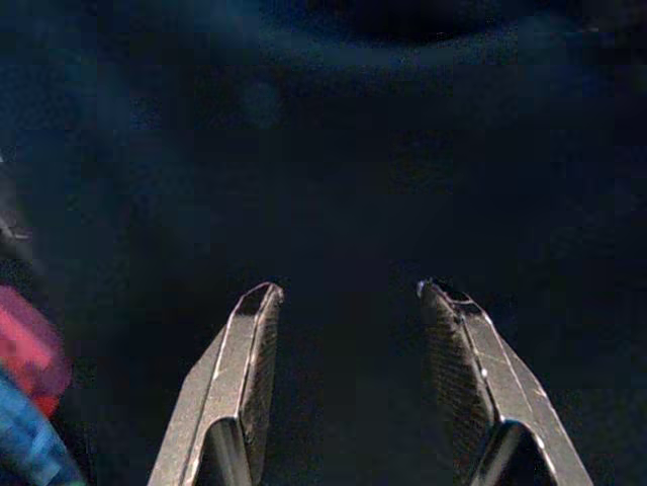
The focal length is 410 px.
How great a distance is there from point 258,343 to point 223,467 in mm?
22

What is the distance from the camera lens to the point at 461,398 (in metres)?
0.080

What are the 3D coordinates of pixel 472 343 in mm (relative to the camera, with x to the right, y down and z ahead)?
(28, 19, 79)

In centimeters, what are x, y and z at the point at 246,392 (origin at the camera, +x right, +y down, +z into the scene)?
(-1.4, 2.6, 7.2)

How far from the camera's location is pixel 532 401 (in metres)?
0.069

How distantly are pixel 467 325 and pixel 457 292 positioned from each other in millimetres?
16

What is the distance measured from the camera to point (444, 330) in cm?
9.1

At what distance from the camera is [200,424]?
66mm

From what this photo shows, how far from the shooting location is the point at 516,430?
0.066 m

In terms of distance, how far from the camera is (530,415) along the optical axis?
67 mm

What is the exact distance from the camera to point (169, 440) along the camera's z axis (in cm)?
6.4

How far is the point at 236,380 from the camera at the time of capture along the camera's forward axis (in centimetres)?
7.4

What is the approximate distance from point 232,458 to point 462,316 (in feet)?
0.171

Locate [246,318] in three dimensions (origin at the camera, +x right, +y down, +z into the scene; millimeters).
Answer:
(-18, 16, 88)

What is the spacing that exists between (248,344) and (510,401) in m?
0.048

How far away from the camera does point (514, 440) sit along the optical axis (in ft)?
0.218
